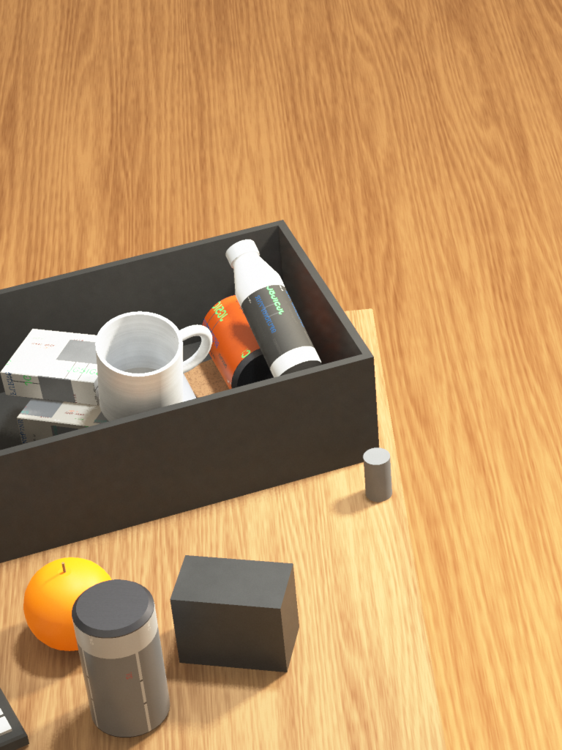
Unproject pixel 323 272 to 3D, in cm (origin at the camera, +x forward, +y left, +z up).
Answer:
(320.7, -7.1, 17.0)

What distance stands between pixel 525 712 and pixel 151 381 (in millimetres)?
894

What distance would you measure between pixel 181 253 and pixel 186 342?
4.28 inches

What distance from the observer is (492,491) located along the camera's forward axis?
272.7cm

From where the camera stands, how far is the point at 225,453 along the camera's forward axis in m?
1.773

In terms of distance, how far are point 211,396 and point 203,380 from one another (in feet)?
0.599

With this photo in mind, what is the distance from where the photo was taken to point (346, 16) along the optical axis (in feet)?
12.990

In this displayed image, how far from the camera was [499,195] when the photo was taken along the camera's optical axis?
3.358m

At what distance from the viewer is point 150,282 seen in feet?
6.392

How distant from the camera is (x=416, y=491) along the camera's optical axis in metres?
2.741

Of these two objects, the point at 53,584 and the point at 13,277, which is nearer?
the point at 53,584

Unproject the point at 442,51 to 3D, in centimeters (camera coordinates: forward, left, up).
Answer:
(380.4, -31.9, 64.0)

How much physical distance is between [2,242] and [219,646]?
6.090 ft

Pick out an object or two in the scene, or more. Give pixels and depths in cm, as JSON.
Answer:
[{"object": "mug", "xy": [143, 354], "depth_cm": 179.7}, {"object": "bottle", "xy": [270, 312], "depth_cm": 179.1}]

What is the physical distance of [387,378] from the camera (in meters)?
2.960

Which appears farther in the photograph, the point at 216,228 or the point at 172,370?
the point at 216,228

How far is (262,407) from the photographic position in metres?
1.758

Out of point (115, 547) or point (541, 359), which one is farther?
point (541, 359)
